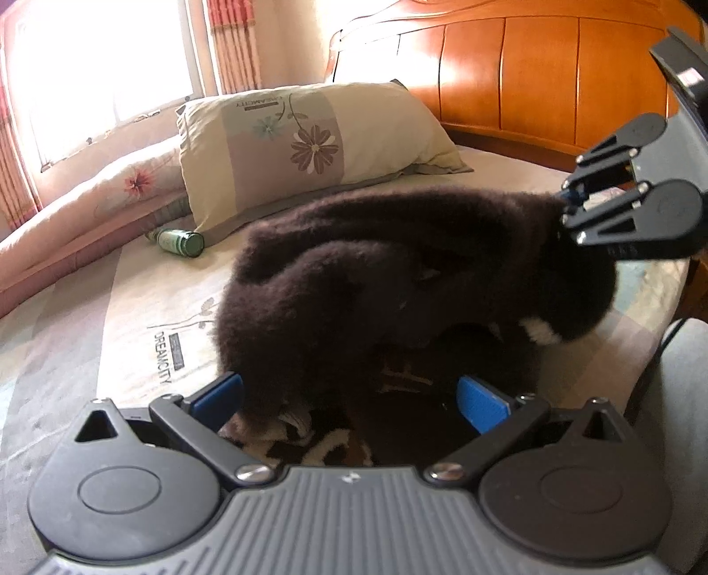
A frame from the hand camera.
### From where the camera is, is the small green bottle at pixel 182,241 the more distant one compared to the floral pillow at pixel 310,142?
no

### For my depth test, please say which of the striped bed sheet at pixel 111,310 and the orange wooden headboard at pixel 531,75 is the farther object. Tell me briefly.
The orange wooden headboard is further away.

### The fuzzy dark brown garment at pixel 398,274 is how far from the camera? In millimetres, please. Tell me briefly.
Somewhere near 156 mm.

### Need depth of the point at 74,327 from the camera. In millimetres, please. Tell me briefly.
About 427 mm.

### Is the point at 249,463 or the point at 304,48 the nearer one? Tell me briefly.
The point at 249,463 sits closer.

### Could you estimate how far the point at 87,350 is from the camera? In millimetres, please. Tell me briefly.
371 mm from the camera.

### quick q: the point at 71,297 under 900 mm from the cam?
yes

